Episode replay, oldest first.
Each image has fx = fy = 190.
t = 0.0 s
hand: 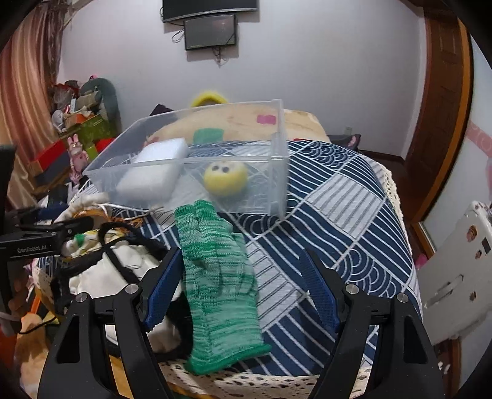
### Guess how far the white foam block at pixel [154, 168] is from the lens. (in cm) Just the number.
16.7

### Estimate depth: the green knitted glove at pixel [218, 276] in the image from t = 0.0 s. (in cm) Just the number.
11.0

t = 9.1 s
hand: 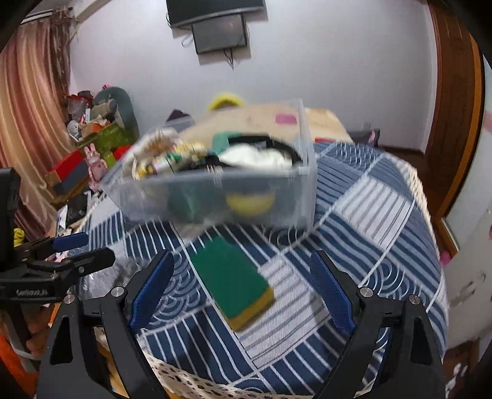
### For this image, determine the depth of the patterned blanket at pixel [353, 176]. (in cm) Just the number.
20.3

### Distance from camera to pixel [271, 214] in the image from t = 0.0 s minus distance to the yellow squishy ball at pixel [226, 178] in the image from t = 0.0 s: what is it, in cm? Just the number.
2.9

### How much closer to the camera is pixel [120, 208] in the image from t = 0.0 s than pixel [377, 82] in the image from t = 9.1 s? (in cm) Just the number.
83.9

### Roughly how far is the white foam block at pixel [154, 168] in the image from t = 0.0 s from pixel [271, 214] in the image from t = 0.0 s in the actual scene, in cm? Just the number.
12.6

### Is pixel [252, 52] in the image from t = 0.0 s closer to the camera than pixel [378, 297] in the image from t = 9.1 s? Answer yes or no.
No

